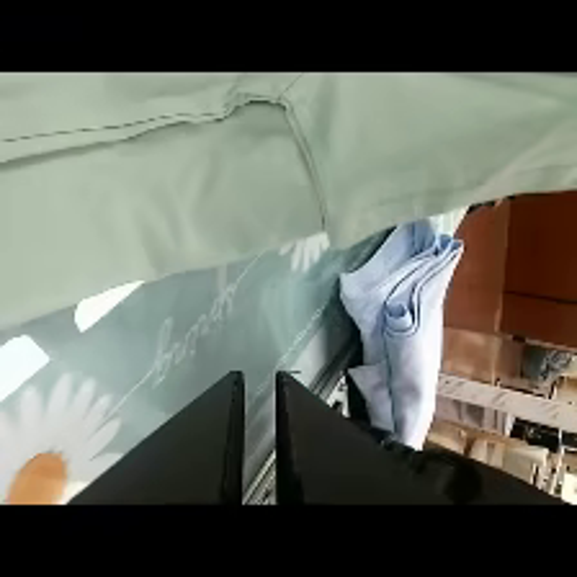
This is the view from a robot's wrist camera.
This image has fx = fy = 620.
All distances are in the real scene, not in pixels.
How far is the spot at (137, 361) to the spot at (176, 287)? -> approx. 55 millimetres
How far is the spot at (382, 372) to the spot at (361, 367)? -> approx. 25 millimetres
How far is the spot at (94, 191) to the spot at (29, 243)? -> approx. 47 millimetres
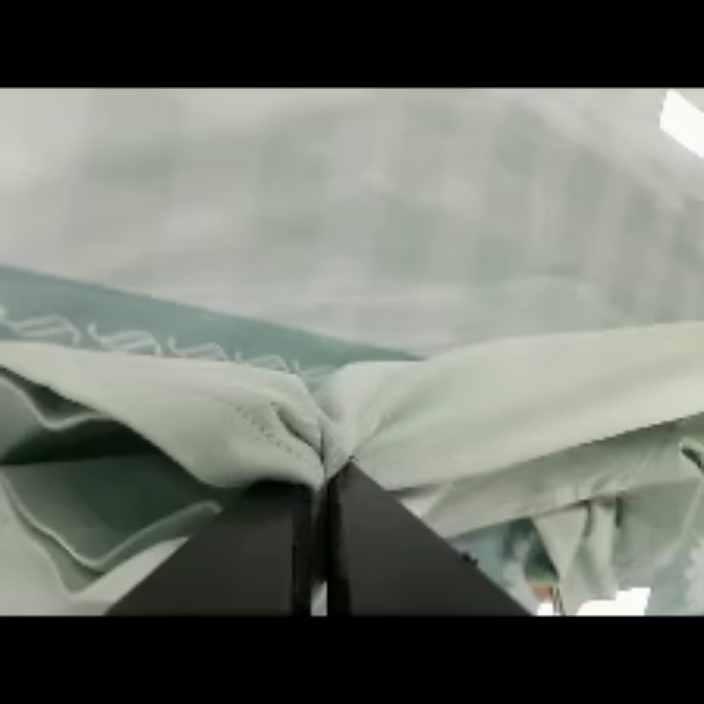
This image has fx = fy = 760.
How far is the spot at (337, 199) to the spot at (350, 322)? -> approx. 60 millimetres
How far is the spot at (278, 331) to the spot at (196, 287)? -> approx. 47 millimetres
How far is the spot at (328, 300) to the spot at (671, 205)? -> approx. 340 millimetres
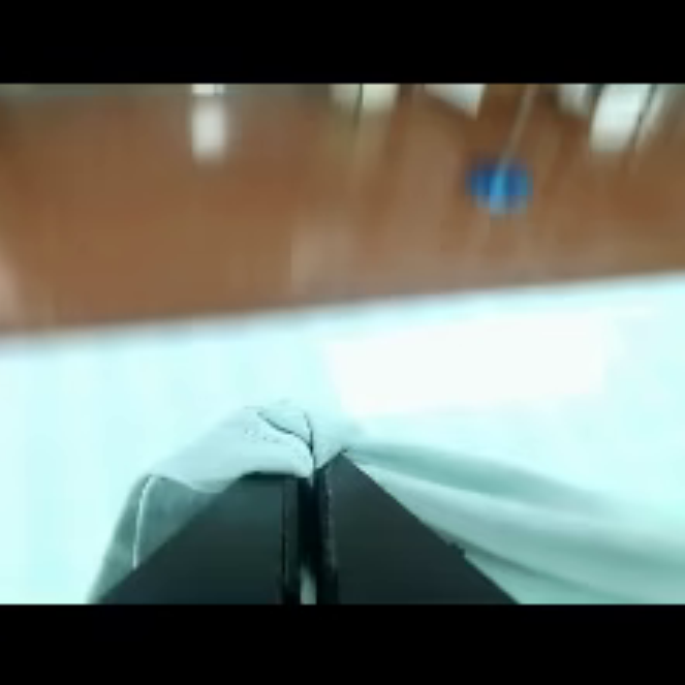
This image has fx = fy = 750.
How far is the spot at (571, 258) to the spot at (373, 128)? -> approx. 742 millimetres
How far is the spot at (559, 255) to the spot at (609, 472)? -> approx. 1227 millimetres
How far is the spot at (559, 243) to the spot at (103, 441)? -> approx. 1539 millimetres
